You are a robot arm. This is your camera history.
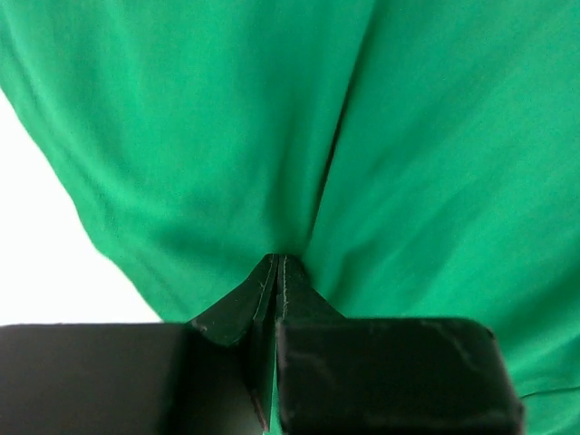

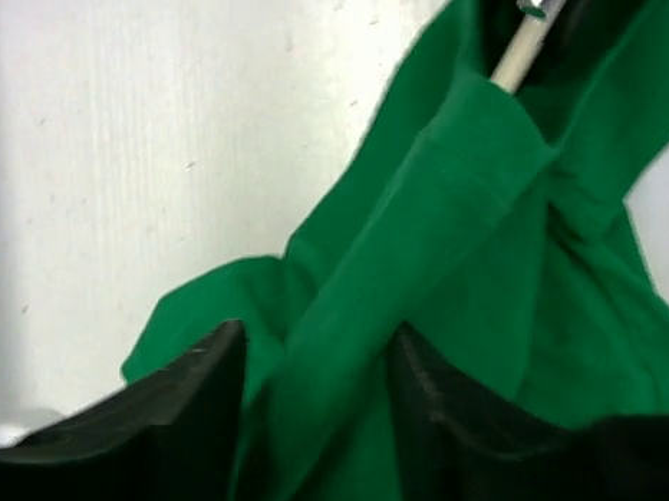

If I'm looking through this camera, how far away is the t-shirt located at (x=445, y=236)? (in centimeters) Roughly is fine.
I'd say 15 cm.
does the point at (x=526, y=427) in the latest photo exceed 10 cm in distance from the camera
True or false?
false
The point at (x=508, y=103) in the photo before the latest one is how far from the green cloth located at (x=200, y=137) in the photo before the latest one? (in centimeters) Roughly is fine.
Close to 10 cm.
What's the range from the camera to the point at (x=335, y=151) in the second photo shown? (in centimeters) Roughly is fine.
About 29 cm from the camera.
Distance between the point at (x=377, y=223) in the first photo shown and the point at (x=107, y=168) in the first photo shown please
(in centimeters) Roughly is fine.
About 11 cm apart.
